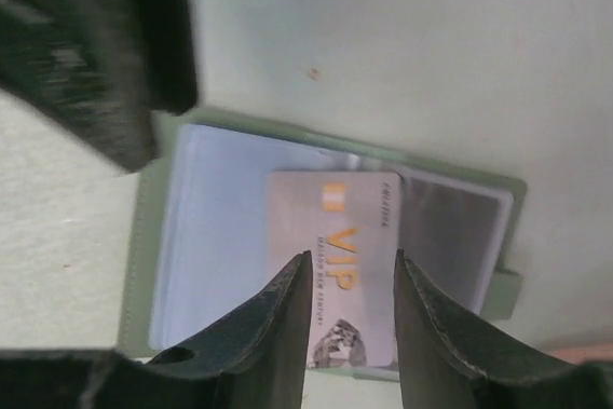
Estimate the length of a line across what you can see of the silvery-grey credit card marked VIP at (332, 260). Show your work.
True span ≈ 8.9 cm
Edges: (331, 368), (334, 171)
Span in the image = √((334 − 331)² + (368 − 171)²) = 197 px
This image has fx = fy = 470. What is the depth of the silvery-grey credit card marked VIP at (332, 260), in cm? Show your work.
Distance from the camera = focal length × true span ÷ span in the image = 470 × 8.9 ÷ 197 = 21.2 cm
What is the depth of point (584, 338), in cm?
23.5
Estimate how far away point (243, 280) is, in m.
0.199
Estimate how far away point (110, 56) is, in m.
0.089
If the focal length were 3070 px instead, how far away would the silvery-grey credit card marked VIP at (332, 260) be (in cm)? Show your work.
Distance from the camera = focal length × true span ÷ span in the image = 3070 × 8.9 ÷ 197 = 138.7 cm
